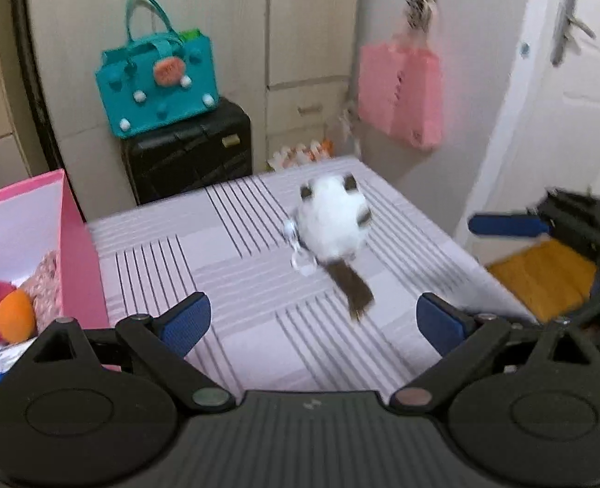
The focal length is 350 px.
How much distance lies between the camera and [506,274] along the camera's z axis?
1.216m

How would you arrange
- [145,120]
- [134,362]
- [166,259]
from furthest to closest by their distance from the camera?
1. [145,120]
2. [166,259]
3. [134,362]

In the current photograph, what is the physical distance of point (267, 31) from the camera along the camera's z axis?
0.935 m

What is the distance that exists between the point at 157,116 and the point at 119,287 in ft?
2.056

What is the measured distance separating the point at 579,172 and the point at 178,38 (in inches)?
59.54

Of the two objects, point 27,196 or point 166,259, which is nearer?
point 27,196

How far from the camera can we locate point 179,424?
0.054 meters

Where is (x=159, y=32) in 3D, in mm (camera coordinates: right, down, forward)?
(-400, -577, 773)

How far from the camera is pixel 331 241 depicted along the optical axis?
12.75 inches

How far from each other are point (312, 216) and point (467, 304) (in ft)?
0.592

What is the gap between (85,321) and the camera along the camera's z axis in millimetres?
199

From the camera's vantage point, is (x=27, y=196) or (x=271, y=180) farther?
(x=271, y=180)

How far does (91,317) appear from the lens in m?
0.219

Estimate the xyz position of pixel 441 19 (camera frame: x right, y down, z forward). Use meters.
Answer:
(0.385, -0.602, 0.736)

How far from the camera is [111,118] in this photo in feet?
2.344

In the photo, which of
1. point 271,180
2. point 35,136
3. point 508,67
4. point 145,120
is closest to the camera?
point 271,180

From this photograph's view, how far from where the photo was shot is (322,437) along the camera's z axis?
2.05 inches

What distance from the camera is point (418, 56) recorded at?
2.599ft

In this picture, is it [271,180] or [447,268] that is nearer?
[447,268]

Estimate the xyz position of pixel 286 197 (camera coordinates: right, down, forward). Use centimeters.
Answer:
(-1.7, -5.7, 42.4)

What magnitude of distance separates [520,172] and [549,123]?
0.182m

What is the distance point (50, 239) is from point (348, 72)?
3.918 ft

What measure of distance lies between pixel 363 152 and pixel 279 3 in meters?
0.630
